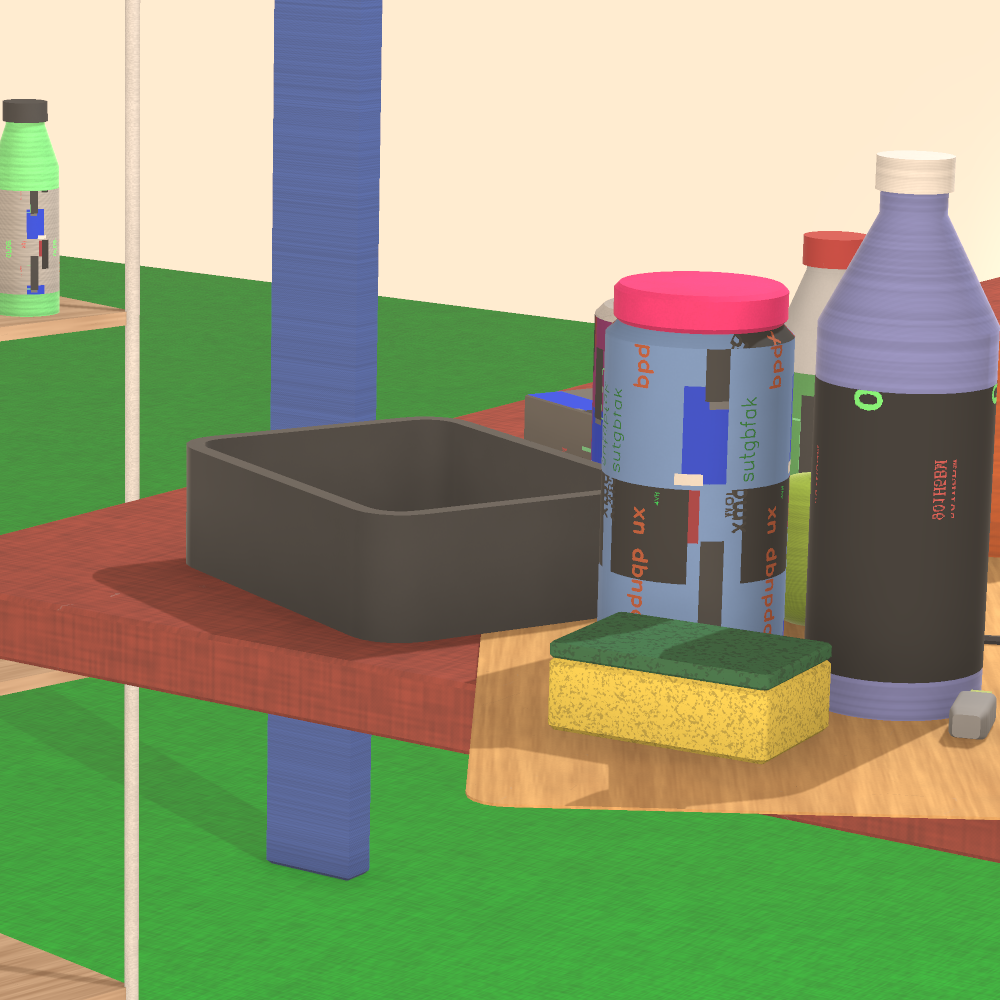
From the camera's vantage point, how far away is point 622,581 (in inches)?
57.85

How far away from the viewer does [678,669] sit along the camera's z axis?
1.36 meters

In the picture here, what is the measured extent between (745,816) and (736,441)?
249.4 cm

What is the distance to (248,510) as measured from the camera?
62.53 inches

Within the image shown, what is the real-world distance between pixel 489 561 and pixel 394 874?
219.2 centimetres

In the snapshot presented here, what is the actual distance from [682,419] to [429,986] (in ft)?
6.52

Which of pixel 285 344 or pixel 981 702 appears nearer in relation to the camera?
pixel 981 702

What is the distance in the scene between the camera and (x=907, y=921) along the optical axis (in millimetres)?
3580

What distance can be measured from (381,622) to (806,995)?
1925mm

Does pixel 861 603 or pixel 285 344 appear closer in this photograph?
pixel 861 603

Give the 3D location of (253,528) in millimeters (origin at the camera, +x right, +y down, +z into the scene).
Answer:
(-106, 12, 1586)

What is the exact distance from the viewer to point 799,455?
1658mm

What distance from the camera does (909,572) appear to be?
1.40 metres

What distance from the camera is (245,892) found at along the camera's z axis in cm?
362.3

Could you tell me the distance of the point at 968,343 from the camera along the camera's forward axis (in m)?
1.39

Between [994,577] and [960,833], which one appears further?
[994,577]

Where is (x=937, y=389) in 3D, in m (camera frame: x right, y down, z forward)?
(0.164, -0.041, 1.388)
